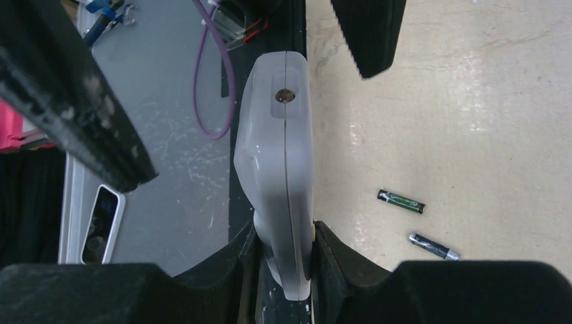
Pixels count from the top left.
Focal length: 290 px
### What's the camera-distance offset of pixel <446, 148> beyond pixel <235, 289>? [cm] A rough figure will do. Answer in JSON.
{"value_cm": 19}

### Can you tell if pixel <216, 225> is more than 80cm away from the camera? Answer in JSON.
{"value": false}

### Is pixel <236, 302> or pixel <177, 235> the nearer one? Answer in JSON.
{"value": "pixel <236, 302>"}

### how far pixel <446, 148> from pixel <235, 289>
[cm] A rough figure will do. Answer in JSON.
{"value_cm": 25}

